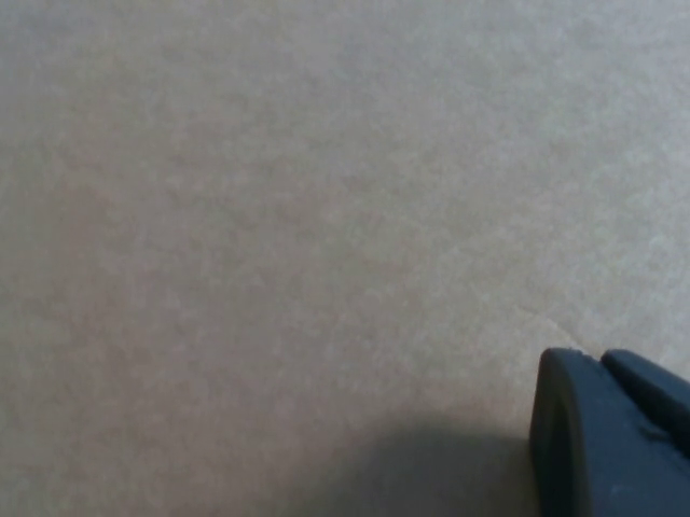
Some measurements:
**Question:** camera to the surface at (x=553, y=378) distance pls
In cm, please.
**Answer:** 10.3 cm.

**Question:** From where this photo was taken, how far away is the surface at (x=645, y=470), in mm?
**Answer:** 74 mm.

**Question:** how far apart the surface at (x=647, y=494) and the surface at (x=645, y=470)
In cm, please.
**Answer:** 0.7 cm.

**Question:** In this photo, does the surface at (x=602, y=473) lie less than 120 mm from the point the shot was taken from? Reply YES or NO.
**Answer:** YES.

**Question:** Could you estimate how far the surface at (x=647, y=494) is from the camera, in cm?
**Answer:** 6.8 cm.

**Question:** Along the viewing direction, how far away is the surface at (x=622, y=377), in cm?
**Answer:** 10.2 cm.

